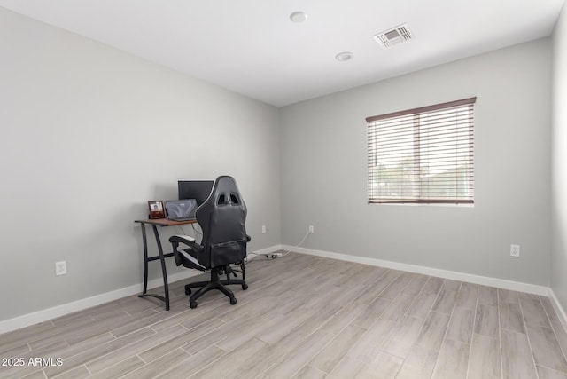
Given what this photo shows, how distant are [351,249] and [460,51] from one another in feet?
9.03

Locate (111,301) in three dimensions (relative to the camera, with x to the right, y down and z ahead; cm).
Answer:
(-171, 110, 269)

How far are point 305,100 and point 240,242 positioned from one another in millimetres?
2813

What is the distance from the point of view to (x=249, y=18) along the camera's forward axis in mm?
2309

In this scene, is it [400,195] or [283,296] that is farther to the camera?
[400,195]

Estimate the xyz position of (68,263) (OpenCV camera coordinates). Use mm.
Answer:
(-1947, 666, 2465)

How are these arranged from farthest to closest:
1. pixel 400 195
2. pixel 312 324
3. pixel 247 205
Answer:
pixel 247 205 → pixel 400 195 → pixel 312 324

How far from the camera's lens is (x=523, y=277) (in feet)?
9.09

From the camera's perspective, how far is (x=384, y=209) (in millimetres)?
3684

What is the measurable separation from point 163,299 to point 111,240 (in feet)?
2.69

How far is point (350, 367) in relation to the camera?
166 centimetres

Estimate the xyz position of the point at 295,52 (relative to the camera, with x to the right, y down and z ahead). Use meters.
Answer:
(0.13, -1.46, 2.90)

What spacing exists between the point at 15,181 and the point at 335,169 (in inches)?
140

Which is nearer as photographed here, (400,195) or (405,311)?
(405,311)

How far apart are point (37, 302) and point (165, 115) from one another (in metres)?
2.14

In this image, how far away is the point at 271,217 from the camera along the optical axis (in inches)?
185

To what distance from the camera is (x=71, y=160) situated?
2.49 meters

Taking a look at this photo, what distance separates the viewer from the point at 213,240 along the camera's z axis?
247 cm

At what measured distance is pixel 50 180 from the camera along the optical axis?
7.78ft

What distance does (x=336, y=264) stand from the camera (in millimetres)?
3891

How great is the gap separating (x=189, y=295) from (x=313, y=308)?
129 cm

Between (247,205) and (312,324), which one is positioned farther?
(247,205)

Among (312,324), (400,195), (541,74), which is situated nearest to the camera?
(312,324)
